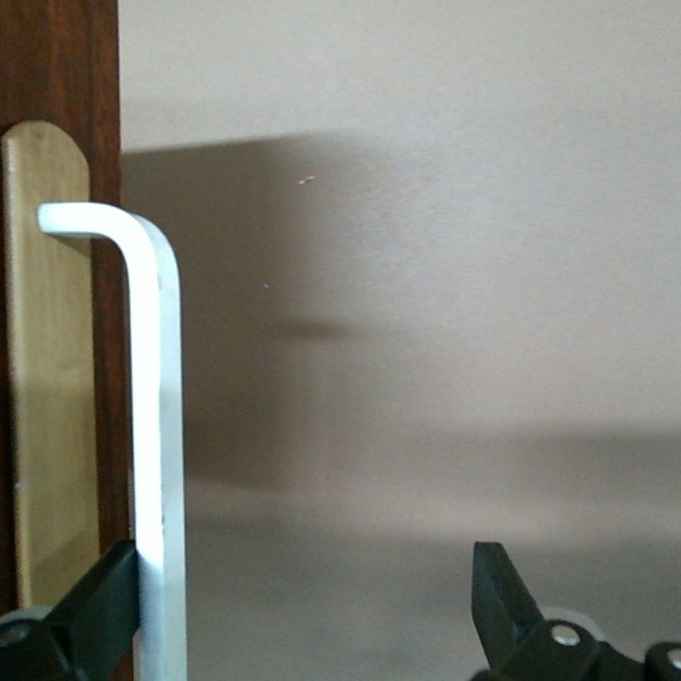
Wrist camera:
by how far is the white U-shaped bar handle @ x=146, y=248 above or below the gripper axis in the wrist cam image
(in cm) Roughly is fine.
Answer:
9 cm up
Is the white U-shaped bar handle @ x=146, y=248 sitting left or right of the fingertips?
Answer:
left
